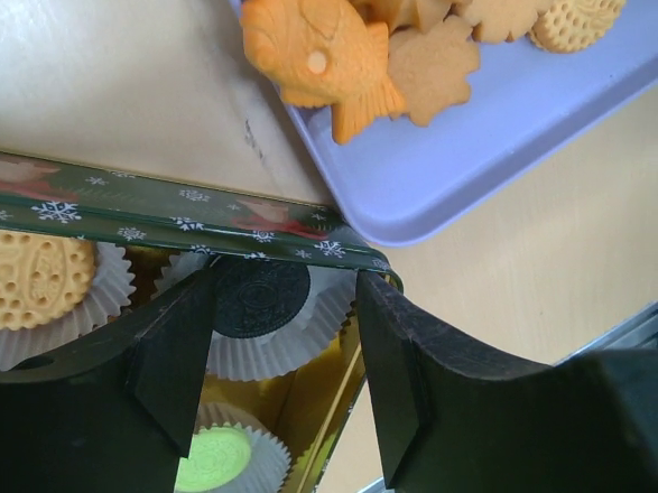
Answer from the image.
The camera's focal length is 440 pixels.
After releasing the orange round at (x=8, y=275), which way in the camera image should the wrist move to get to the black cookie at (x=260, y=297), right or left?
Right.
To move the view from the orange round at (x=8, y=275) over to the black cookie at (x=260, y=297), should the camera pan left or right?
Right.
